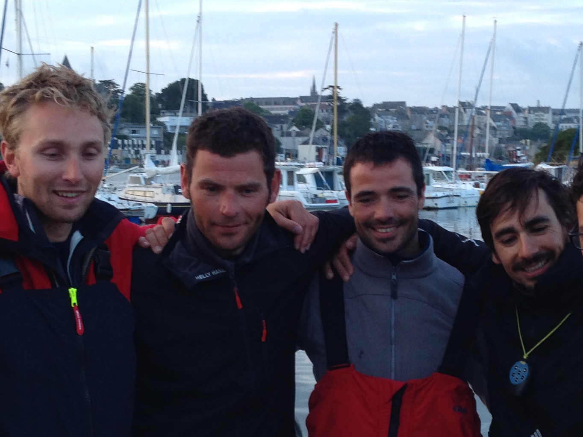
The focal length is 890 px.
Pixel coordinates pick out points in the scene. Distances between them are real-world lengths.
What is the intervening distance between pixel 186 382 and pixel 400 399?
0.59 meters

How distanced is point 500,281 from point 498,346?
187mm

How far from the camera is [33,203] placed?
7.65 feet

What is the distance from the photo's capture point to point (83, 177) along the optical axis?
2350 mm

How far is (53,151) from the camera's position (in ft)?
7.78

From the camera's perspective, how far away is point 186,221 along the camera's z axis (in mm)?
2611

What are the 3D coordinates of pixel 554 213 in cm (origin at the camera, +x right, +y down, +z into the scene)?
(75, -1, 252)

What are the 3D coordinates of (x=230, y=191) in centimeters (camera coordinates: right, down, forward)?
(-17, -7, 255)

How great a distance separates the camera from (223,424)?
242cm

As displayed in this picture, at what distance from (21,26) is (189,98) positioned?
3972 cm

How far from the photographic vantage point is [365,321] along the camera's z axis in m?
2.57

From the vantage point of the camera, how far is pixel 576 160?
2.83m

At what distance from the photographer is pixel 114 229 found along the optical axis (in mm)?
2448

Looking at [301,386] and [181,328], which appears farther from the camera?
[301,386]

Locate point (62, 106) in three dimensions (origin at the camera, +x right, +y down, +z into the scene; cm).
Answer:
(-60, -29, 242)

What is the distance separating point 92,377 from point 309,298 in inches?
30.4

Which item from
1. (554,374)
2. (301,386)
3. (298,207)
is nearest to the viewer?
(554,374)

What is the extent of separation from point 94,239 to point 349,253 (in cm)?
79

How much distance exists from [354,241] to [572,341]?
726 millimetres

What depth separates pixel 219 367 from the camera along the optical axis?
242 cm

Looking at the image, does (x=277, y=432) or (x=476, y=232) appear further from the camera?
(x=476, y=232)

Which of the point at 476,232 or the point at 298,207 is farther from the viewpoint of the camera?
the point at 476,232

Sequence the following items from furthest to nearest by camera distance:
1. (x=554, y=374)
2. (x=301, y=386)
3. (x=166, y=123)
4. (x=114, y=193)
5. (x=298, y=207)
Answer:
(x=166, y=123)
(x=114, y=193)
(x=301, y=386)
(x=298, y=207)
(x=554, y=374)
